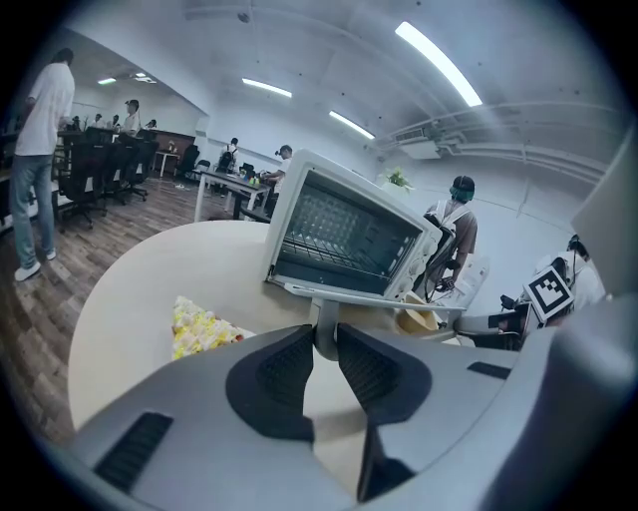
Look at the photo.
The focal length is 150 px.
Input: Camera-wise, the point at <355, 211> or the point at <226, 181>, which is closer?
Output: point at <355, 211>
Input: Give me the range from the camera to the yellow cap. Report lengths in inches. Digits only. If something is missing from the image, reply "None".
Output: None
